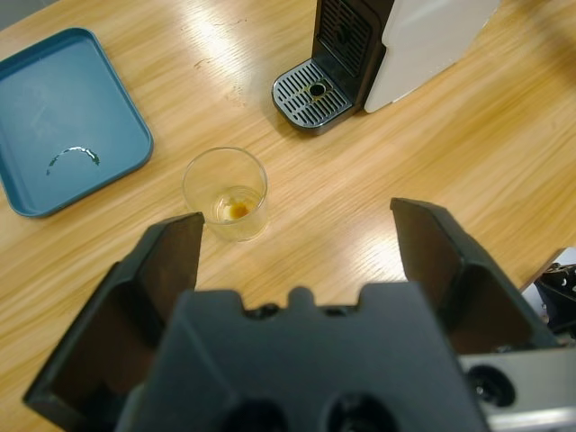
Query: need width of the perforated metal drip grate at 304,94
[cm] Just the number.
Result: 8.2
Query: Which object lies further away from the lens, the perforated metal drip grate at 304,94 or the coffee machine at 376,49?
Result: perforated metal drip grate
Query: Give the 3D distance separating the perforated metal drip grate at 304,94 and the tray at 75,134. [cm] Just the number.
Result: 28.0
